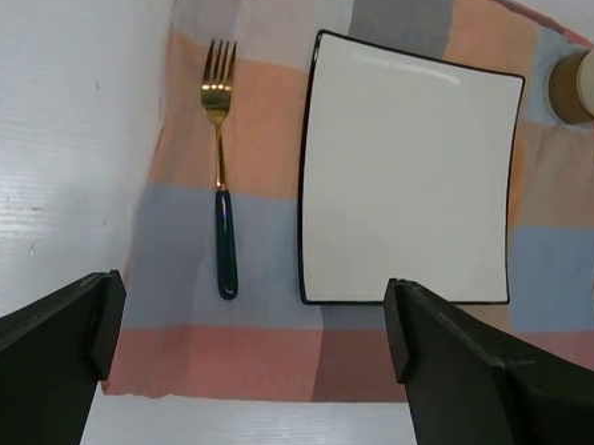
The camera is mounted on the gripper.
(1) Estimate the camera's range to the spot at [248, 204]. (Unit: centimetres)
Solution: 39.2 centimeters
(2) Estimate the real-world distance between the spot at [267, 171] and the spot at [494, 368]. (Unit: centimetres)
Solution: 32.2 centimeters
(3) What's the distance to the spot at [132, 288] from the camera position in centimetres?
Solution: 35.9 centimeters
(4) How far is the spot at [474, 177] from where the picture was taken in centimetres?
Solution: 48.2 centimeters
(5) depth from camera for the spot at [426, 228]
(Unit: centimetres)
Solution: 46.1 centimeters
(6) How much is the distance from the spot at [132, 288] to the spot at [15, 405] in centimetres?
Solution: 27.3 centimeters
(7) closer to camera: the spot at [267, 171] or the spot at [15, 405]?
Solution: The spot at [15, 405]
